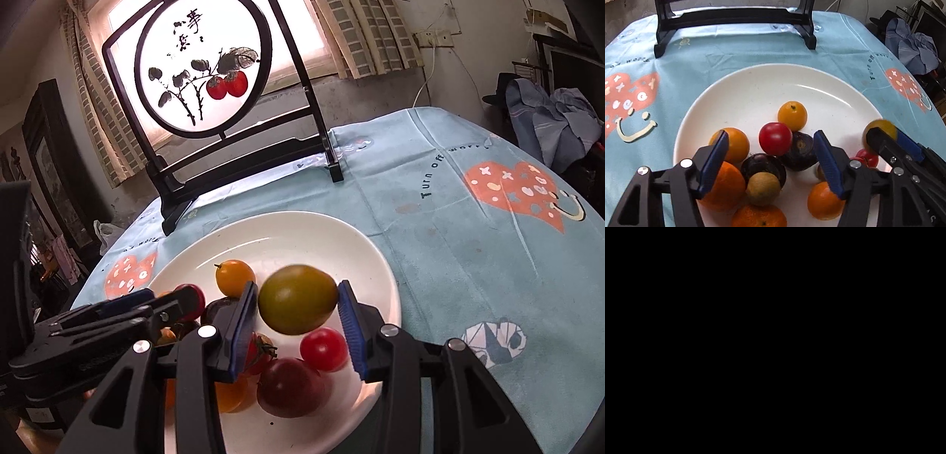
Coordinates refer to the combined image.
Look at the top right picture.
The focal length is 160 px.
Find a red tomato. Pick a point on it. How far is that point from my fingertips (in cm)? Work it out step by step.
Where the fingertips would meet: at (769, 132), depth ≈ 13.1 cm
Red tomato: at (775, 138), depth ≈ 13.2 cm
Forward = object depth − fingertip depth = 13.2 − 13.1 = 0.1 cm
Right of the fingertips ≈ 0.5 cm
Down from the fingertips ≈ 0.6 cm
Straight-line distance = √(forward² + right² + down²) = √(0.1² + 0.5² + 0.6²) = 0.8 cm
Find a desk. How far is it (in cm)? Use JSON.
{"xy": [744, 48], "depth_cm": 30.3}
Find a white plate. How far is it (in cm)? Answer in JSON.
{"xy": [822, 82], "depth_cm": 23.1}
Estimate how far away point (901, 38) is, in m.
0.732
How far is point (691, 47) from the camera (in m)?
0.292
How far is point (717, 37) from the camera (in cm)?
32.8
